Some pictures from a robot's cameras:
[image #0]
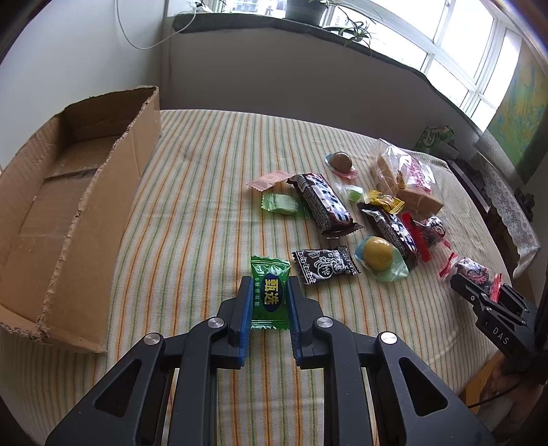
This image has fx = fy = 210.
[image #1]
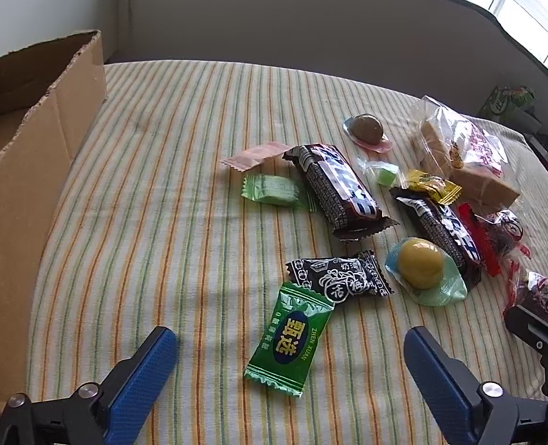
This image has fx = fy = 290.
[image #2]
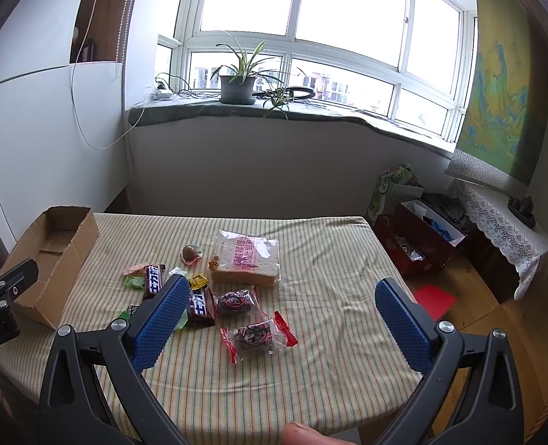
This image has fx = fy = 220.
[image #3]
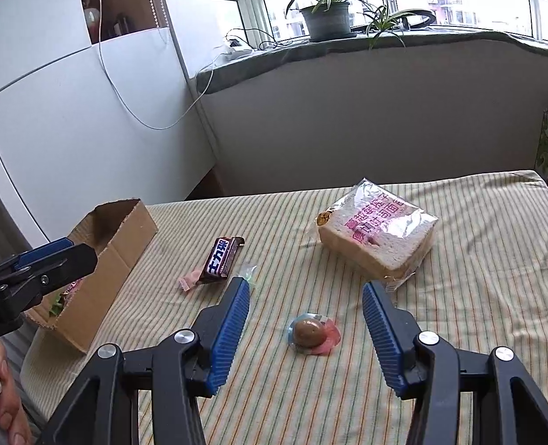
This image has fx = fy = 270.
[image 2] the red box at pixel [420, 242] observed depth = 28.1 in
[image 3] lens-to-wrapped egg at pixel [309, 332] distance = 8.1 in
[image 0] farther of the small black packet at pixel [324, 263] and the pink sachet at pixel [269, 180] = the pink sachet
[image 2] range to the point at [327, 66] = 48.7 in
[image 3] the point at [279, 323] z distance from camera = 9.5 in
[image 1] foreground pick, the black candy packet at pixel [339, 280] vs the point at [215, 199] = the black candy packet at pixel [339, 280]
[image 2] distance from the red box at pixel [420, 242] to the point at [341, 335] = 25.0 in
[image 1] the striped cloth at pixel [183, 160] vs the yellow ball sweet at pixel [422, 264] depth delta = 1.5 in
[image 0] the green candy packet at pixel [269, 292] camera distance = 4.5 in
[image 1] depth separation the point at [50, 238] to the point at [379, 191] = 2.6 in
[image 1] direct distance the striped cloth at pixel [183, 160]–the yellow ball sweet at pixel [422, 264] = 6.0 in
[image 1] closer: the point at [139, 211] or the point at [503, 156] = the point at [139, 211]
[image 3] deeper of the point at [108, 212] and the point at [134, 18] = the point at [134, 18]
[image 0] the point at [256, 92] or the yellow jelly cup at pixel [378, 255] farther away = the point at [256, 92]
